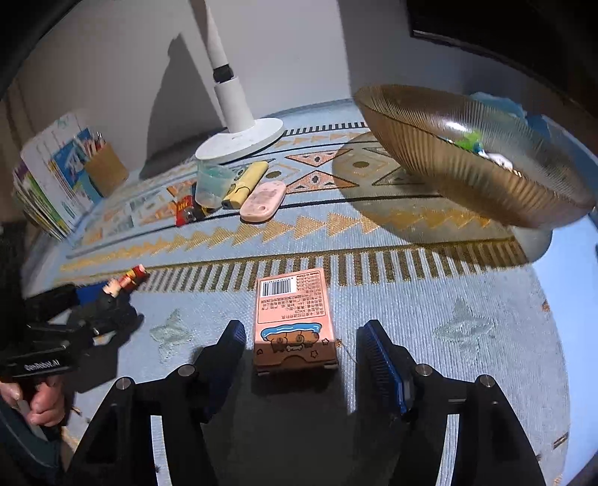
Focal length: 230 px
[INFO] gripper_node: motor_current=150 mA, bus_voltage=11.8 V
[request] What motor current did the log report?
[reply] 150 mA
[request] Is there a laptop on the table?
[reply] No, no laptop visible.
[request] Guess how far the spot at (486, 290) is from the lens. I need it in cm. Answer in JSON.
[reply] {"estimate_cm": 11.7}
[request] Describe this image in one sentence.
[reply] A black two-jaw gripper is open around a small pink printed box on a patterned tablecloth, with a large ribbed glass bowl, a white stand and some small items behind it.
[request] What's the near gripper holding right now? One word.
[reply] Nothing
